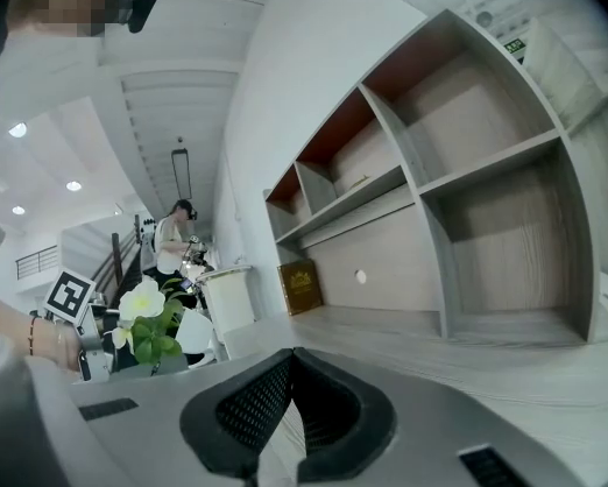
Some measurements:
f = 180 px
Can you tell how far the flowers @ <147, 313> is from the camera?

Along the camera's viewing axis, the flowers @ <147, 313> is 14.8 centimetres out.

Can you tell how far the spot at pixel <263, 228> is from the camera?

Along the camera's viewing axis, the spot at pixel <263, 228> is 127.3 centimetres out.

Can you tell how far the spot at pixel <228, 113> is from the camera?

Along the camera's viewing axis, the spot at pixel <228, 113> is 171.6 centimetres out.

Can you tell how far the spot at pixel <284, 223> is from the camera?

Along the camera's viewing axis, the spot at pixel <284, 223> is 84.2 centimetres out.

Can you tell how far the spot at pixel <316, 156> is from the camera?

Along the camera's viewing axis, the spot at pixel <316, 156> is 57.8 centimetres out.

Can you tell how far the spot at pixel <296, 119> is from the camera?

Along the camera's viewing axis, the spot at pixel <296, 119> is 74.8 centimetres out.

